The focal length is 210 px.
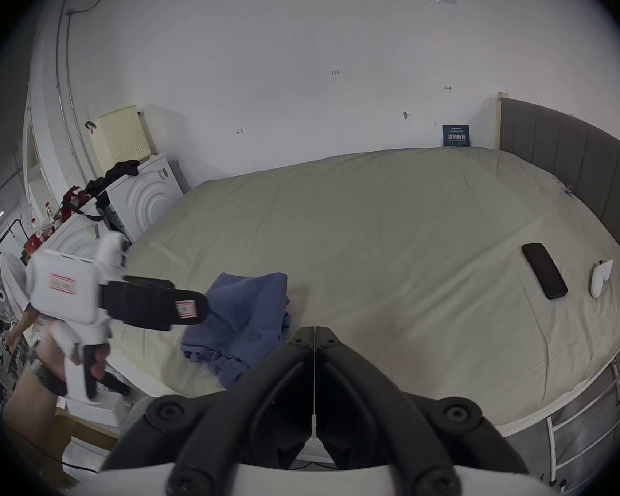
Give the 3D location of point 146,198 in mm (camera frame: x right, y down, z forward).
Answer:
(-1033, -296, 1021)

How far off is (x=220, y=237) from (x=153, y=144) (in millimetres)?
1400

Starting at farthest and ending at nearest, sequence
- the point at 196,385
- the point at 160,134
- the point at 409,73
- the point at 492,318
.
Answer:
the point at 160,134 > the point at 409,73 > the point at 196,385 > the point at 492,318

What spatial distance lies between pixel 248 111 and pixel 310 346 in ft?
4.294

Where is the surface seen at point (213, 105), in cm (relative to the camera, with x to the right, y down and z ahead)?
(-61.9, -88.5, 100.4)

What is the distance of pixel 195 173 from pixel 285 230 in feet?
4.068

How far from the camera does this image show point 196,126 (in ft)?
3.636

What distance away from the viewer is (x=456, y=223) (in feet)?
1.359

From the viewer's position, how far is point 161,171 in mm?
1122

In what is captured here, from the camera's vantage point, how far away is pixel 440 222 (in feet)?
1.414

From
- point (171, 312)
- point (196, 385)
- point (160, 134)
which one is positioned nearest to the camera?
point (171, 312)

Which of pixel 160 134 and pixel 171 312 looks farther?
pixel 160 134

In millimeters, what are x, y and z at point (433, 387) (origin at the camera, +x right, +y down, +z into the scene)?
(161, 189, 203)

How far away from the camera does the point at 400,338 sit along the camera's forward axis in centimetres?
27.3

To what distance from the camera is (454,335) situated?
0.804 ft

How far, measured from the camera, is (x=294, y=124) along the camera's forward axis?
1033 millimetres

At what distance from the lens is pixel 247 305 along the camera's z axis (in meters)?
0.298

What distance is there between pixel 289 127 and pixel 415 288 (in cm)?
109.1

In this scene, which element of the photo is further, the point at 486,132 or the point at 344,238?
the point at 486,132

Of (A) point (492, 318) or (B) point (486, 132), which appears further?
(B) point (486, 132)

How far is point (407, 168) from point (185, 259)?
853 mm

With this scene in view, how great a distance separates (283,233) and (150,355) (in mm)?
453

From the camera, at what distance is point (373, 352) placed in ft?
0.886
